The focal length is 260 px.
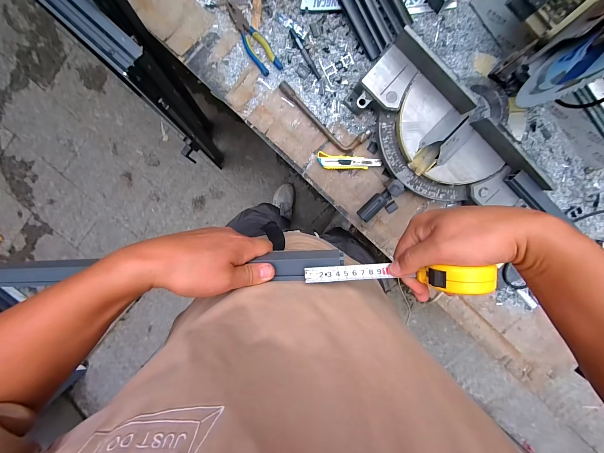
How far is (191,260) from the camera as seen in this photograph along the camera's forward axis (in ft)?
0.899

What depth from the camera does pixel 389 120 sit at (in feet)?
2.099

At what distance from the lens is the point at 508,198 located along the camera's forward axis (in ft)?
2.094

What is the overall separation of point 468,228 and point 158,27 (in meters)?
0.813

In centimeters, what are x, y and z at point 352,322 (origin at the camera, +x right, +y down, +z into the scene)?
(5.4, 10.4, 28.5)

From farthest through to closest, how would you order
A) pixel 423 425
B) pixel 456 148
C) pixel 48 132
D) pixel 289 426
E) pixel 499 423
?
pixel 499 423, pixel 48 132, pixel 456 148, pixel 423 425, pixel 289 426

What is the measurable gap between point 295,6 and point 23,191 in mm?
1689

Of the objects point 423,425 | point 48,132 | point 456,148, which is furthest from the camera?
point 48,132

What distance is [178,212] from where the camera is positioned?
4.749 feet

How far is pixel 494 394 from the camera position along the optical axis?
1.616 metres

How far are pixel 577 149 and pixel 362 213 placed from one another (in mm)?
559

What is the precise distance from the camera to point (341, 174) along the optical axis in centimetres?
71.4

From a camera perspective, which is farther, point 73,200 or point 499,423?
point 499,423

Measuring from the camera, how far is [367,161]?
2.269 feet

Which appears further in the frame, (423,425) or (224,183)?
(224,183)

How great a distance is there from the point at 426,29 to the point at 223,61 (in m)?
0.508

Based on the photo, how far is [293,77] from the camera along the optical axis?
2.237 ft

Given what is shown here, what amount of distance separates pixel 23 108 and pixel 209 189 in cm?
99.5

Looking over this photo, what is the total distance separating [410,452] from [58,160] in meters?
1.863

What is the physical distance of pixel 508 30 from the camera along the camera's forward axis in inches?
24.30

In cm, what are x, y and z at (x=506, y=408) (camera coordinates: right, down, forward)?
(127.6, 113.3, 165.2)

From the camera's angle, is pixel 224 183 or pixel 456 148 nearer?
pixel 456 148

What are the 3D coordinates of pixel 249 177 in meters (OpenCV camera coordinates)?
(-0.277, -0.263, 1.409)
